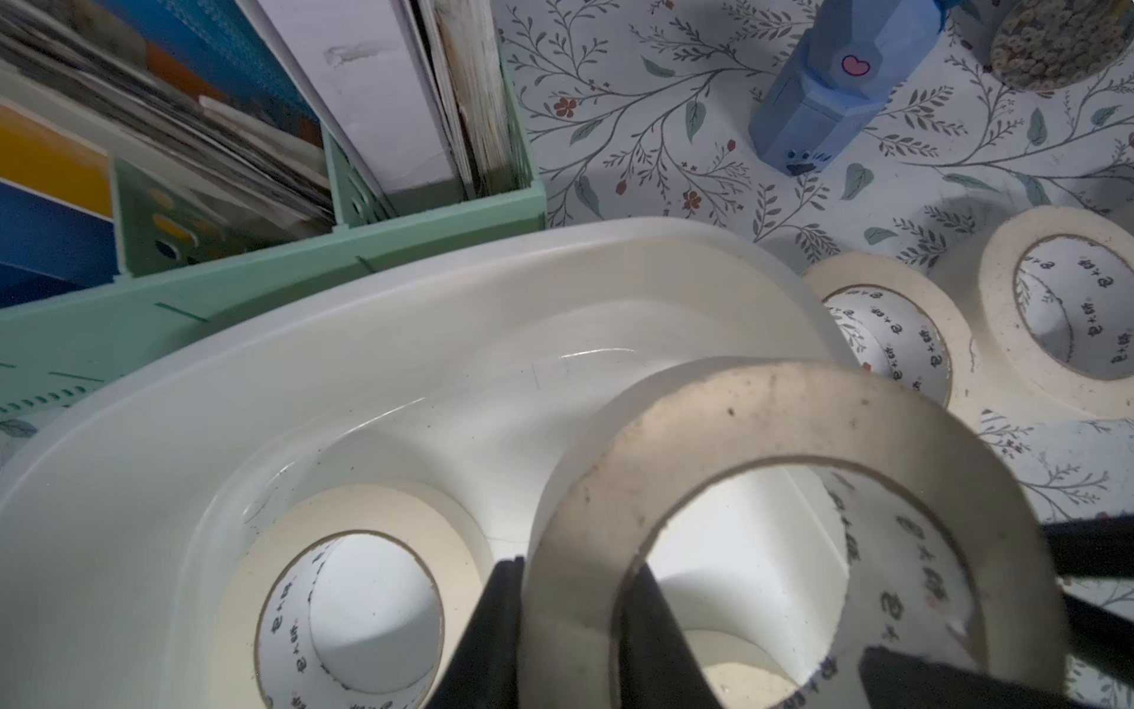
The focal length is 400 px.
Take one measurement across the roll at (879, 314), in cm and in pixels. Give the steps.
True span ≈ 10.2 cm
Endpoints: (804, 273), (979, 368)
Span in pixels = sqrt((979 - 804)^2 + (368 - 273)^2) = 199 px
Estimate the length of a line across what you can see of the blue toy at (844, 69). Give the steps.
True span ≈ 5.6 cm
Endpoints: (800, 40), (887, 97)
Span in pixels = sqrt((887 - 800)^2 + (97 - 40)^2) = 104 px
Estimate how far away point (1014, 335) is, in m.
0.216
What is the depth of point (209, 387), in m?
0.152
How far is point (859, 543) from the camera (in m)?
0.105
